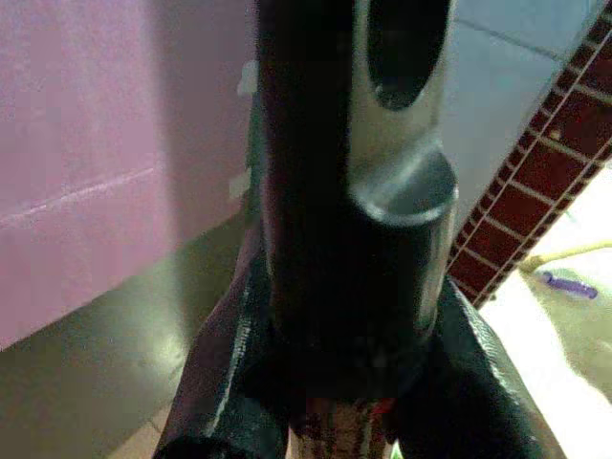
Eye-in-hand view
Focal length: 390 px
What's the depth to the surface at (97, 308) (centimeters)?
44.2cm or so.
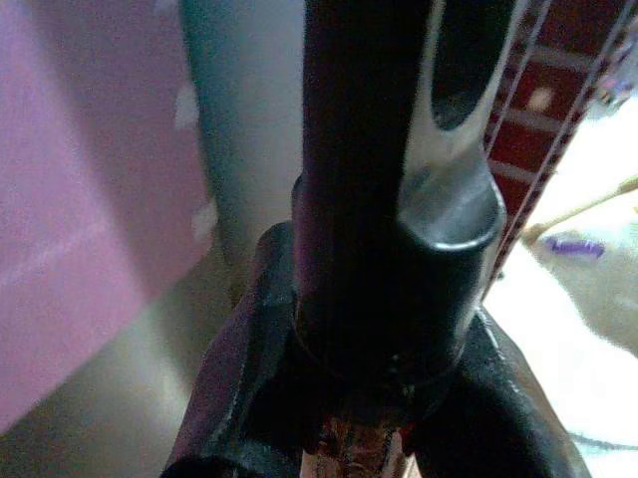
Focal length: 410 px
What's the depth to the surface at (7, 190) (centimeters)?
29.6cm or so.
